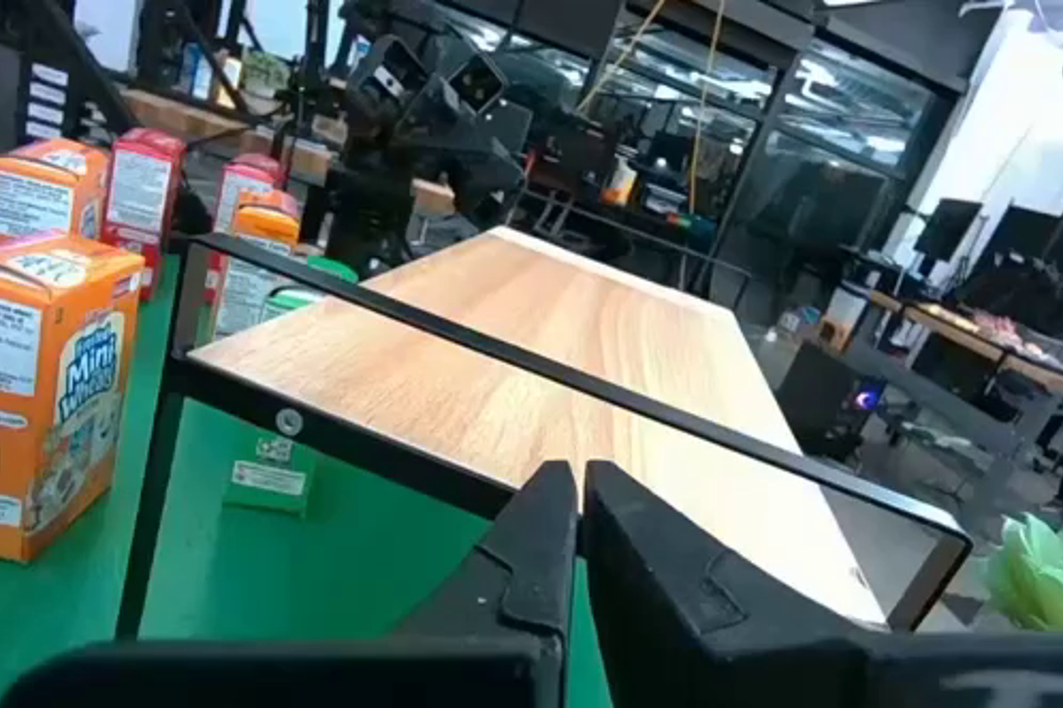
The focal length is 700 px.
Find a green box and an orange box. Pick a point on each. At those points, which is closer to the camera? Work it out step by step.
Green box: pixel (276, 493), depth ≈ 35.5 cm
Orange box: pixel (33, 299), depth ≈ 24.3 cm
Comparison: 24.3 < 35.5
Closer to the camera: orange box
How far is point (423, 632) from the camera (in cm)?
5.8
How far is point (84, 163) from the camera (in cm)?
41.7
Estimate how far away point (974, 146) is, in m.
4.110
